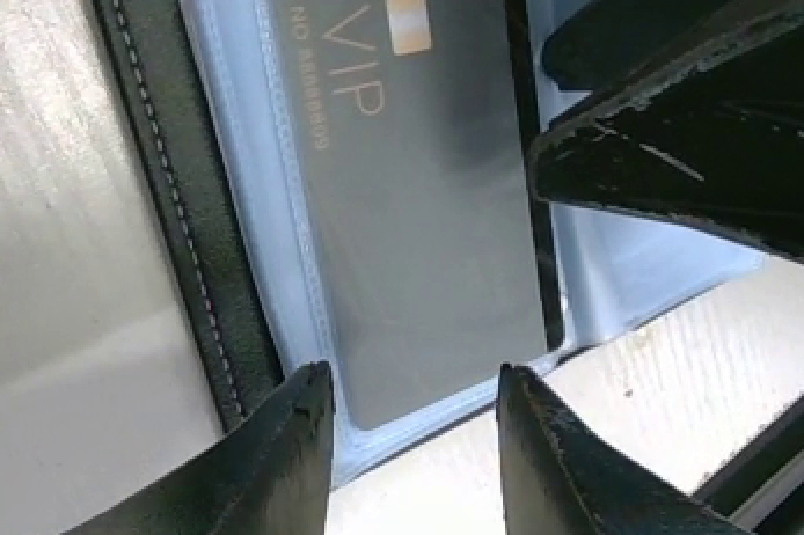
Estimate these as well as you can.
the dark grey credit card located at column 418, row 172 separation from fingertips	2 inches.
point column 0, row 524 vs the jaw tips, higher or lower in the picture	Lower.
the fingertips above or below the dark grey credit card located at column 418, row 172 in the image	Below.
